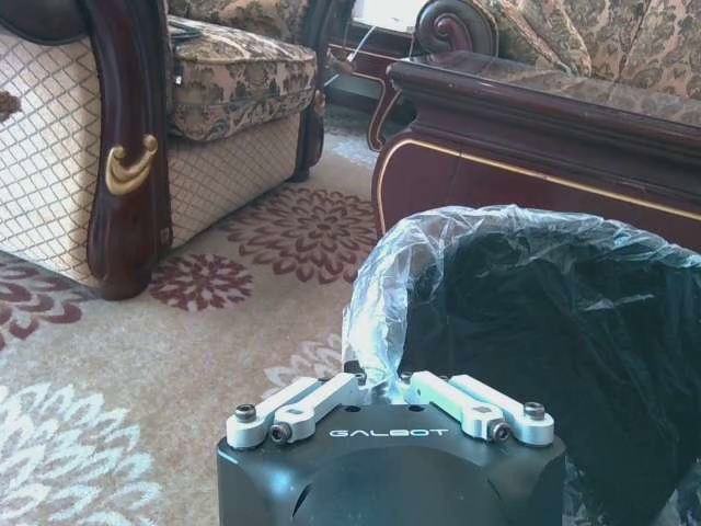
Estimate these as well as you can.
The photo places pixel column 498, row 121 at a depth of 56.6 cm.
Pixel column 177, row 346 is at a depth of 75.4 cm.
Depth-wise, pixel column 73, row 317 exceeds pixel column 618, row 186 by 20.1 cm.
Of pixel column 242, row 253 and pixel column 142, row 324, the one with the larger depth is pixel column 242, row 253.
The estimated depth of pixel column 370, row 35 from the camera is 173.3 cm.
